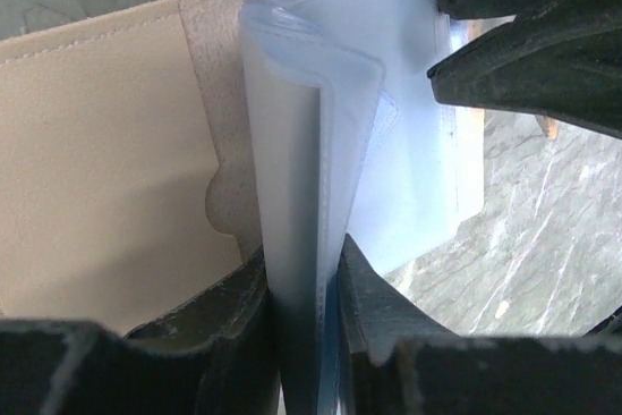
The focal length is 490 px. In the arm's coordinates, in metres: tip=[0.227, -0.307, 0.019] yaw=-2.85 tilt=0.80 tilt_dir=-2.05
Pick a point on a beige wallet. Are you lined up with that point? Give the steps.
Beige wallet: pixel (57, 144)
Going straight down, the gripper lands at: (296, 230)
Gap right in the picture ≈ -0.062 m
Gap up in the picture ≈ 0.036 m
Picture right, in the arm's axes = (cos(yaw), sin(yaw)) = (cos(-2.85), sin(-2.85)) = (-0.958, -0.287)
Picture up, in the arm's axes = (-sin(yaw), cos(yaw)) = (0.287, -0.958)
Move = gap right × picture right + gap up × picture up = -0.062 × (-0.958, -0.287) + 0.036 × (0.287, -0.958) = (0.070, -0.017) m
Goal = tip + move = (0.227, -0.307) + (0.070, -0.017) = (0.297, -0.324) m
Distance to move = √(0.070² + (-0.017)²) = 0.072 m
Lined up (within 0.02 m)? 0.072 ≥ 0.02, so no
